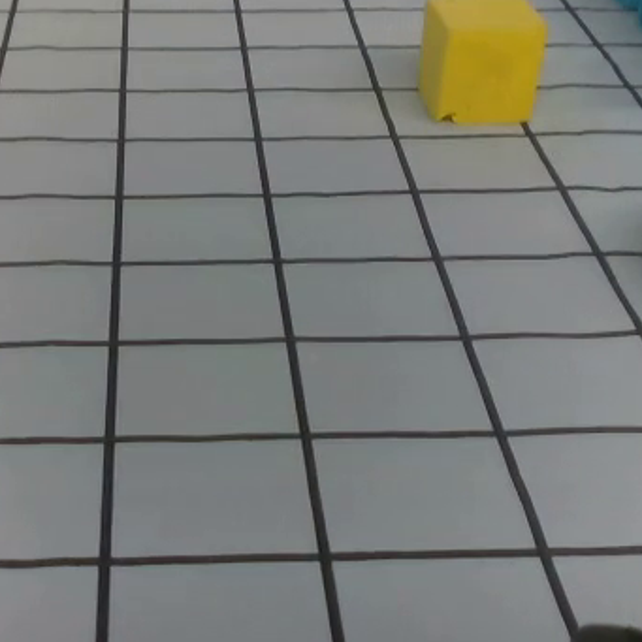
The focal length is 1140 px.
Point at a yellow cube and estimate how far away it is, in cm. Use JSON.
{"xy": [482, 59], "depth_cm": 41.9}
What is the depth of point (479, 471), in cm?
28.5
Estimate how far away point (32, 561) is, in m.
0.258
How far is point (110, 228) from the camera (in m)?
0.374
